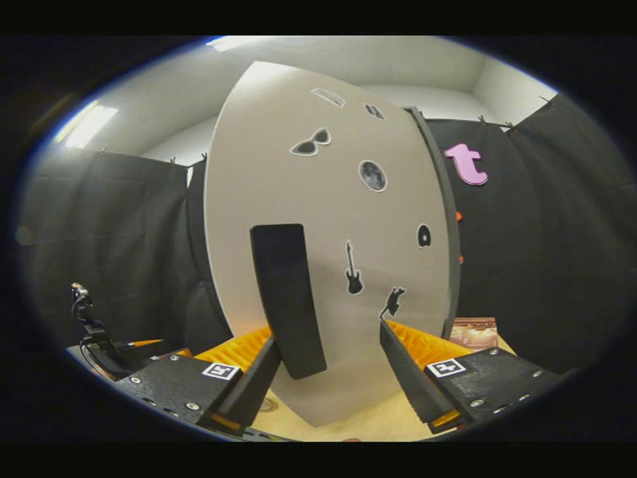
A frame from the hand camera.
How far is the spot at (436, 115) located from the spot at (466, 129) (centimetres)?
approx. 78.3 centimetres
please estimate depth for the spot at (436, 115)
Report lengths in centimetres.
approx. 140.0 centimetres
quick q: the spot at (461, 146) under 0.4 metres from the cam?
no
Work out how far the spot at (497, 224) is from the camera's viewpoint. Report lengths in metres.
approx. 0.792 metres
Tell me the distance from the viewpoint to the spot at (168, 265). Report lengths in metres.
approx. 1.015 metres
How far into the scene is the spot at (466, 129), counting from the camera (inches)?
approx. 33.9 inches
